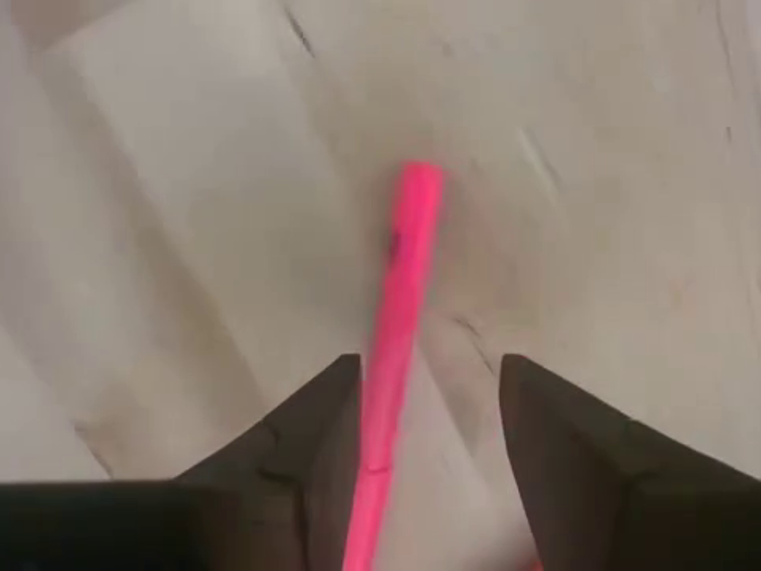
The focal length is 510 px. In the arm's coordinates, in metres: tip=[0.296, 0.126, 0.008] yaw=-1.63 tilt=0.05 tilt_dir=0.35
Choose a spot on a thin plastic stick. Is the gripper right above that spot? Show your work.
Thin plastic stick: at (395, 343)
Going straight down, the gripper lands at: (431, 336)
Offset right in the picture: about -0.009 m
Offset up in the picture: about -0.001 m
Picture right, in the arm's axes = (cos(yaw), sin(yaw)) = (cos(-1.63), sin(-1.63)) = (-0.059, -0.998)
Picture up, in the arm's axes = (-sin(yaw), cos(yaw)) = (0.998, -0.059)
Move = offset right * picture right + offset up * picture up = -0.009 * (-0.059, -0.998) + (-0.001) * (0.998, -0.059) = (0.000, 0.009) m
New position = tip + move = (0.296, 0.126) + (0.000, 0.009) = (0.296, 0.135) m
Length of the move = sqrt(0.000^2 + 0.009^2) = 0.009 m
Lined up (within 0.02 m)? 0.009 < 0.02, so yes
